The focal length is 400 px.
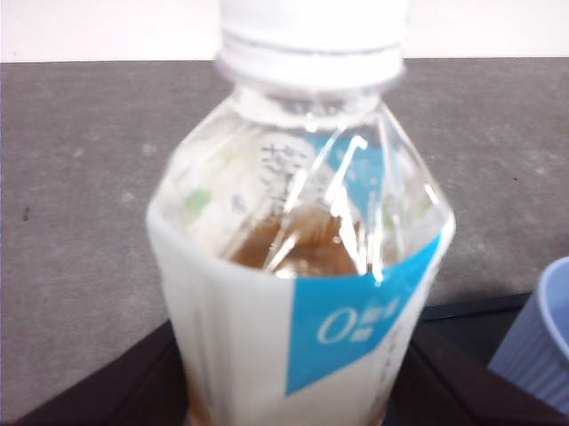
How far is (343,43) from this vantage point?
245mm

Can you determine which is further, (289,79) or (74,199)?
(74,199)

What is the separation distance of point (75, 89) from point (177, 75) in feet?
0.412

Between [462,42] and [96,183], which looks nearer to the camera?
[96,183]

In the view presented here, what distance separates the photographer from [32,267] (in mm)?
302

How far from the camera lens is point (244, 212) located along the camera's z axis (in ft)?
0.624

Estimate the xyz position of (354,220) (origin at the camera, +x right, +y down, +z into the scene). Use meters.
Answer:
(0.031, 0.003, 0.197)

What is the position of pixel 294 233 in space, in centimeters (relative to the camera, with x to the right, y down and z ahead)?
(0.1, 0.6, 12.8)

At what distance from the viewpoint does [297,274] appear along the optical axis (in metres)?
0.103

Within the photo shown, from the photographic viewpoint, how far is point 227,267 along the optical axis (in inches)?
2.19

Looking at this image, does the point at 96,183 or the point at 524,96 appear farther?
the point at 524,96

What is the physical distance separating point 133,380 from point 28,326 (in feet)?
0.791

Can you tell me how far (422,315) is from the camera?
29.1 cm

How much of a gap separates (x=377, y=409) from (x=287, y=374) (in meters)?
0.033

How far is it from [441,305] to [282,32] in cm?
21.8

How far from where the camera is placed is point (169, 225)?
19.9 cm

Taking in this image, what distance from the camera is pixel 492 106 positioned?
542 millimetres

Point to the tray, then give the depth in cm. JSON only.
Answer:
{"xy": [462, 311], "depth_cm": 29.6}
